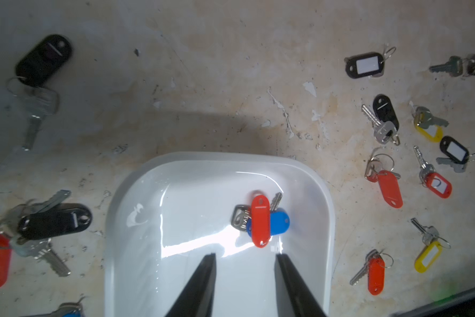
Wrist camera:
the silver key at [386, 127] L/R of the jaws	right
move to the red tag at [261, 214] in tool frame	right by 10 millimetres, then down by 42 millimetres, then forward by 79 millimetres
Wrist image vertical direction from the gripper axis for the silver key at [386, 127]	up
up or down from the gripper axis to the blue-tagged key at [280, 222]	down
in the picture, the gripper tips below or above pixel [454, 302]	above
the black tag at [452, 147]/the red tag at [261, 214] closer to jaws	the red tag
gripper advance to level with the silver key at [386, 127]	152 millimetres
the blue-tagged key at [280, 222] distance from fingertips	104 millimetres
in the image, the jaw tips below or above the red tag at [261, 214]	below
